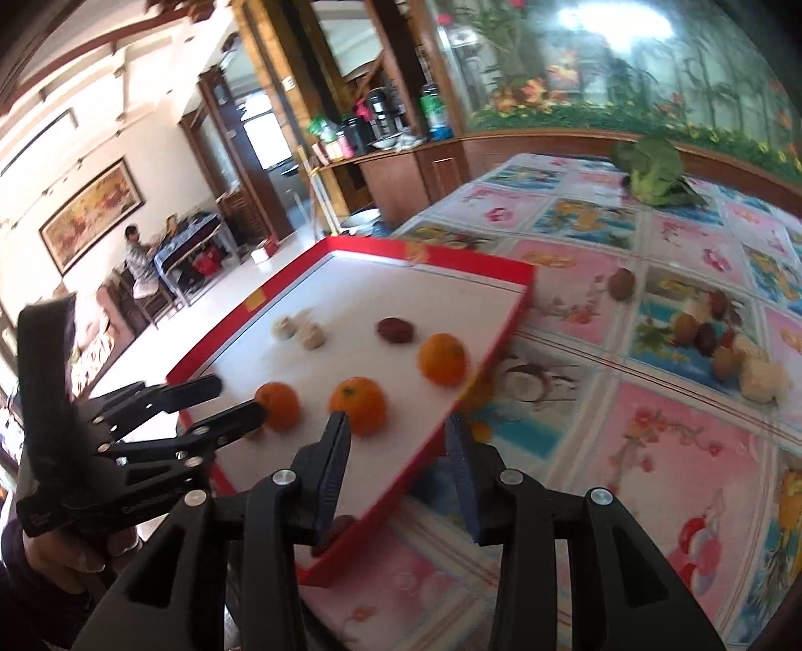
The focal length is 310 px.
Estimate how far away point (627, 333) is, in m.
0.175
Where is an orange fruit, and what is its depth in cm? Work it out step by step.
Position in the image: (357, 396)
Edges: (340, 383), (382, 425)
Span in pixels = sqrt((382 - 340)**2 + (425 - 383)**2) = 59 px
True span ~ 3.4 cm
Depth = focal length * true span / span in pixels = 310 * 3.4 / 59 = 17.9 cm
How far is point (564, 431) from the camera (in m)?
0.147
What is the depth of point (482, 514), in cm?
6.9
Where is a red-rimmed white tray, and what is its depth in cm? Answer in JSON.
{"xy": [349, 283], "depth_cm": 31.4}
